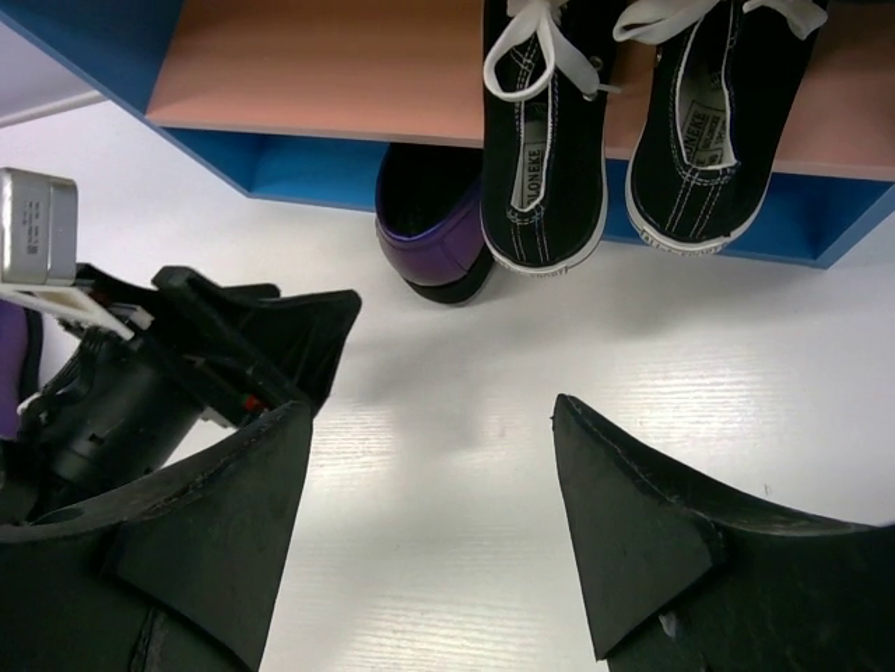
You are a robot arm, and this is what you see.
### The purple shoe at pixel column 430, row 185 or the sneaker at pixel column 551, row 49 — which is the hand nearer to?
the sneaker

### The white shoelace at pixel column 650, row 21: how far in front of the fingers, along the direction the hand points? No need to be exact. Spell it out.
sixteen centimetres

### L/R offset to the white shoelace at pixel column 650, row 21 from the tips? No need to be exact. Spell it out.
right nine centimetres

